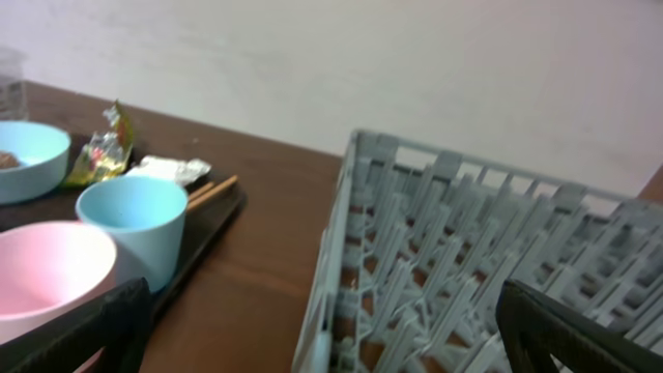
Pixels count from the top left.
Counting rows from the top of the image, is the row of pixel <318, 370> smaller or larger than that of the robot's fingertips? larger
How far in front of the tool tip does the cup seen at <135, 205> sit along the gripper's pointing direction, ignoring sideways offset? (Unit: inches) 7.4 in
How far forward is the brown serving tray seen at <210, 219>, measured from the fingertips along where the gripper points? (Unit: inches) 10.5 in
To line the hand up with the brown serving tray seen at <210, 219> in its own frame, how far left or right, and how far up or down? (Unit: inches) 5.5 in left, 5.0 in down
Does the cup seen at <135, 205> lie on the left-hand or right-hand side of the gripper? left
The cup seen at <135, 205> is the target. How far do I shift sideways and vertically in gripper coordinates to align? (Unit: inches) 6.8 in left, 2.7 in down
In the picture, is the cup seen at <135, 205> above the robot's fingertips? yes
